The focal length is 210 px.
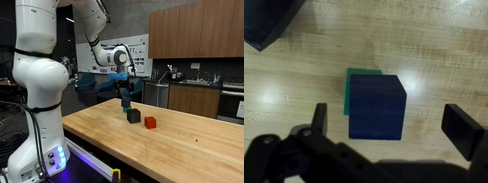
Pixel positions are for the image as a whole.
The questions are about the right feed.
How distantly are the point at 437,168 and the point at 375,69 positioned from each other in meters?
0.196

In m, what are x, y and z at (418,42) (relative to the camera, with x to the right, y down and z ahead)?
(0.065, -0.061, 0.270)

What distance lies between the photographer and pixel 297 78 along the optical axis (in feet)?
0.896

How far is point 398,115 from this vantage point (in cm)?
19.6

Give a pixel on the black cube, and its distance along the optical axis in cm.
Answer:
[250,9], 17.0 cm

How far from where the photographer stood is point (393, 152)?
33.8 centimetres

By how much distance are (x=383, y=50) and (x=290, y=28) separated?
4.62 inches

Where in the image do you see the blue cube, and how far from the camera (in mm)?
[375,111], 193 mm

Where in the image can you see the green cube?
[347,99]

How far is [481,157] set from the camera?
9.4 cm

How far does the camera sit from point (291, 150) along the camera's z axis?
0.106 meters

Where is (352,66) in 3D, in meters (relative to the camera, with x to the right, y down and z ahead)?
(-0.017, -0.033, 0.274)

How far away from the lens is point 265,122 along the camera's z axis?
295mm

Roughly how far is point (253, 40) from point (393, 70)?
17.1 cm

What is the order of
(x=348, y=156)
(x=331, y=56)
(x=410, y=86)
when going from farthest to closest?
(x=410, y=86), (x=331, y=56), (x=348, y=156)

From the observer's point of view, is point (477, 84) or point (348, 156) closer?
point (348, 156)

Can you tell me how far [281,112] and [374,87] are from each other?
161mm

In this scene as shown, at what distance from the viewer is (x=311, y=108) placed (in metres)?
0.293

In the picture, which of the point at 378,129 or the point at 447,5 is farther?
the point at 447,5

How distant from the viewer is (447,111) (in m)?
0.160
